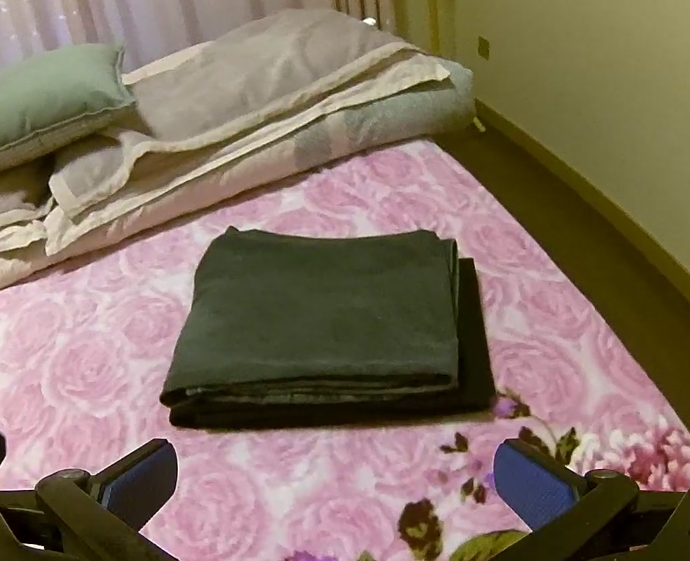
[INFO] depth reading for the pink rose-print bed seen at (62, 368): 0.61 metres.
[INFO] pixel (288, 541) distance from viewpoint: 0.42 metres.
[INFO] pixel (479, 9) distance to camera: 1.61 metres.
